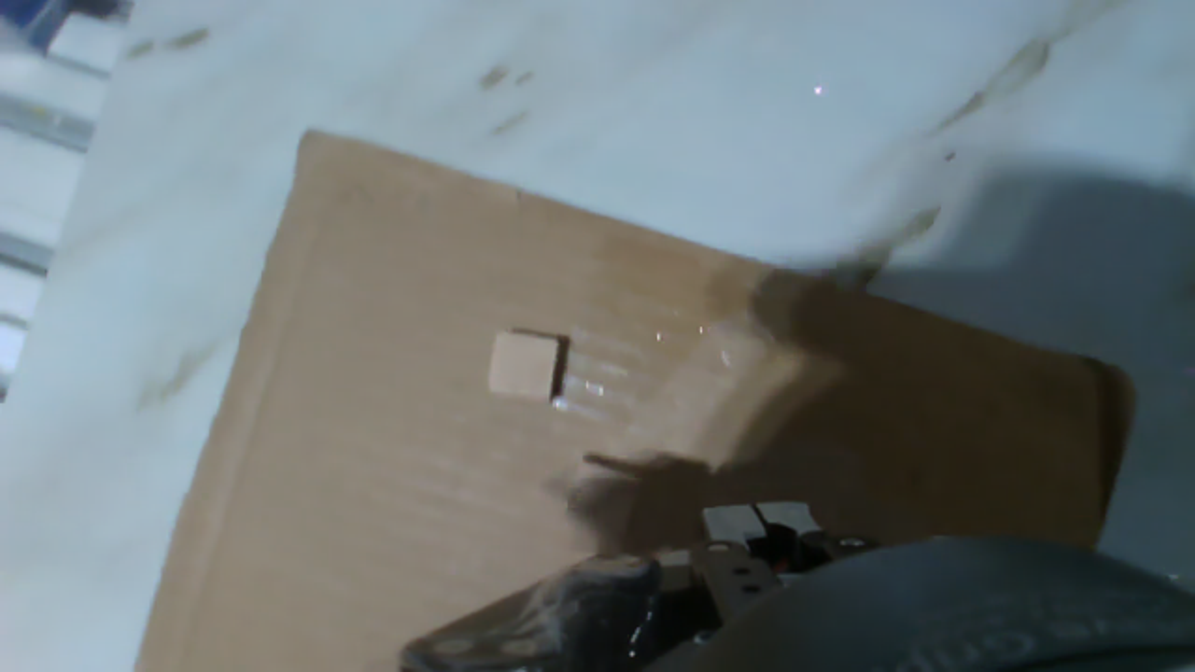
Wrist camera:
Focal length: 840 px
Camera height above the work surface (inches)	11.4
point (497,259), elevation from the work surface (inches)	0.0
